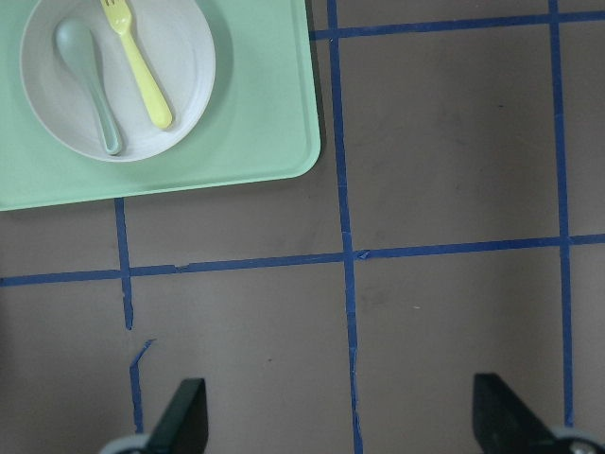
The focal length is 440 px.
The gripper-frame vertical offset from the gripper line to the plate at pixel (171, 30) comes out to 23.4 centimeters up.
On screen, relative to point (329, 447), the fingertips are higher.
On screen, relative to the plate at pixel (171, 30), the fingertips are lower.
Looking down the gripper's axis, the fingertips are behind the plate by 32.6 centimeters.
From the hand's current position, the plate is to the left.
